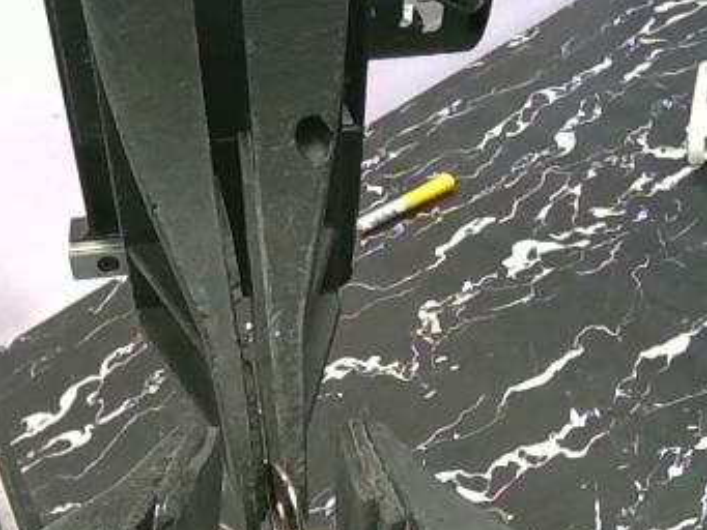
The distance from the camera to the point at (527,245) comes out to 56.1 cm.
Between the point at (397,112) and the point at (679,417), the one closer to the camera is the point at (679,417).
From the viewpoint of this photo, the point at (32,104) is 64.2 cm away.
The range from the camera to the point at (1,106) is 63.1 cm.
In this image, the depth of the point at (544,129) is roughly 67.2 cm.
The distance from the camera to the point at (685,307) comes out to 47.7 cm.
